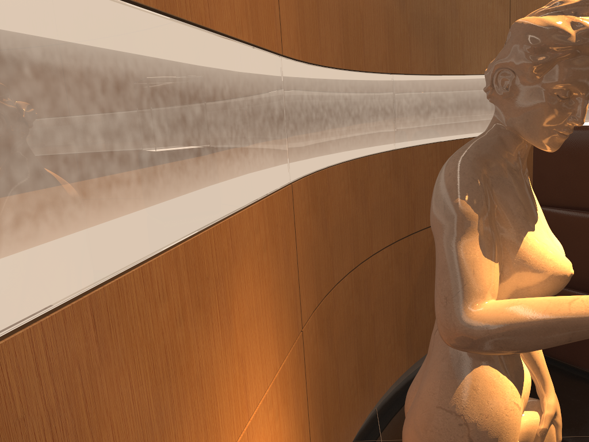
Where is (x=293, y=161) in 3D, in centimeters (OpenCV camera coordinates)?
(0, -20, 172)

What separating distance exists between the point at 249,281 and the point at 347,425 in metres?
1.43

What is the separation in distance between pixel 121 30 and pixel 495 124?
2.32ft

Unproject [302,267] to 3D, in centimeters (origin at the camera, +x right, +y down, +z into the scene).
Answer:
(3, 16, 180)

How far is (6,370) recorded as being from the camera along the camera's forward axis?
55 centimetres

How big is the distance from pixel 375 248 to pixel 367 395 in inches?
30.1

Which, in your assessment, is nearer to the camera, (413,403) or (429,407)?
(429,407)

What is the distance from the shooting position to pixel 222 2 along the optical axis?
1.14 m

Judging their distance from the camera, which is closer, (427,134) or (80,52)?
(80,52)

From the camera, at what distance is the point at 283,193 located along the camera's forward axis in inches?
62.5

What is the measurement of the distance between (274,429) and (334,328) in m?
0.80

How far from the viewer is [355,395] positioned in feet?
8.19

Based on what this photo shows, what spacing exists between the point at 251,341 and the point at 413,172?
1970 millimetres

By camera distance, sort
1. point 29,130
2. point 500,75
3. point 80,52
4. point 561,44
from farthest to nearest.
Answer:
point 500,75 → point 561,44 → point 80,52 → point 29,130

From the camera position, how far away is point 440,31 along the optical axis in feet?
10.1

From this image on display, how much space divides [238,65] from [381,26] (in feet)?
5.17

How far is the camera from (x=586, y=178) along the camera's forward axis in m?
2.89

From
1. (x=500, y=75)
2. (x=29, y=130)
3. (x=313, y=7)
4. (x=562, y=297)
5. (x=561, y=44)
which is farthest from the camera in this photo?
(x=313, y=7)

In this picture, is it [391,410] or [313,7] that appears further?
[391,410]

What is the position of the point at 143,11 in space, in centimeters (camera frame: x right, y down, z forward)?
(-25, -34, 83)

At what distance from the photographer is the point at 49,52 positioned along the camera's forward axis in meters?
0.63

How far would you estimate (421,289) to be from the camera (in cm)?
318

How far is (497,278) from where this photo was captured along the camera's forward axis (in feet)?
2.89
